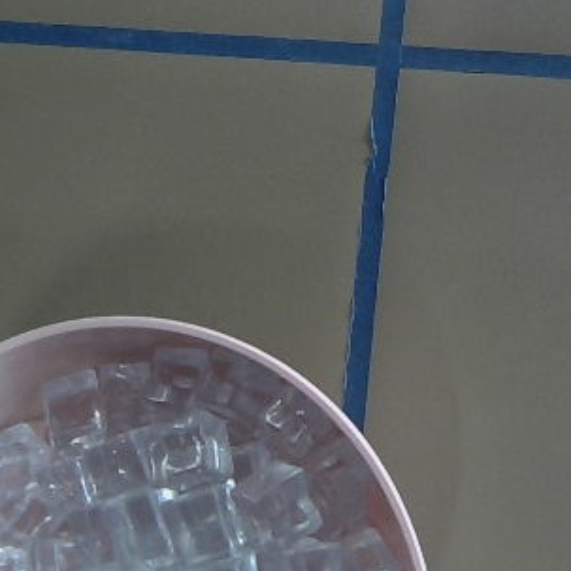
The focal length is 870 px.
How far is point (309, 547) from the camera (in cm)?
30.6
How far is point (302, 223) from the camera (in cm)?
37.9
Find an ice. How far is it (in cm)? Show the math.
Position in the image: (68, 396)
Edges: (67, 376), (78, 443)
Size in the image = sqrt((78 - 67)^2 + (443 - 376)^2) = 68 px
Real size ≈ 2.5 cm
Distance from the camera = focal length * real size / size in the image = 870 * 2.5 / 68 = 32.0 cm
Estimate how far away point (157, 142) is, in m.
0.389
